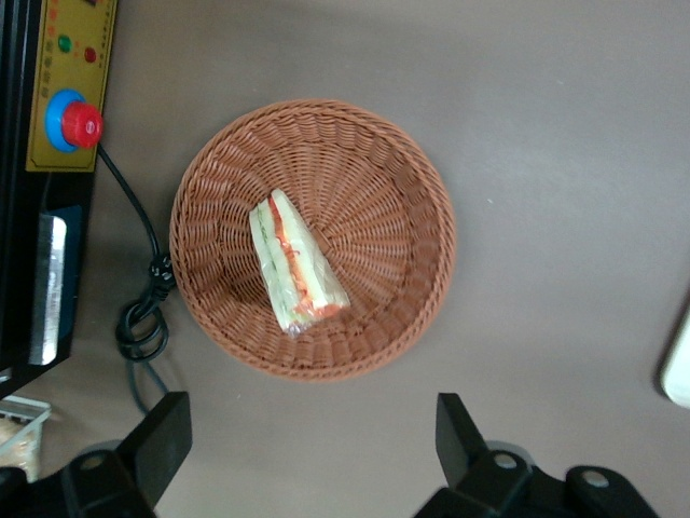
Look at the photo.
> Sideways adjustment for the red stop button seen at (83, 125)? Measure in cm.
Maybe 22.9 cm left.
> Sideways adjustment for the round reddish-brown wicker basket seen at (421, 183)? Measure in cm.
Maybe 8.6 cm right.
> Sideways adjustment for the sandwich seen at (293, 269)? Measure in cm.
Maybe 3.6 cm left.
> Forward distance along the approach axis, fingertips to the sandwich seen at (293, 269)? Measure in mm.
226 mm ahead.
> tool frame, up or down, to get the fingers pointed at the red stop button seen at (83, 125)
The gripper should go up.
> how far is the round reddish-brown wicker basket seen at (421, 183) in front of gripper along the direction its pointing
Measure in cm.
Roughly 27.0 cm.
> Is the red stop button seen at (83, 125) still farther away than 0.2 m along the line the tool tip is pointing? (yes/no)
yes
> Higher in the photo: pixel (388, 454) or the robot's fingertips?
In the photo, the robot's fingertips appear higher than pixel (388, 454).
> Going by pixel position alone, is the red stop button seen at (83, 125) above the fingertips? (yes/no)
Yes.
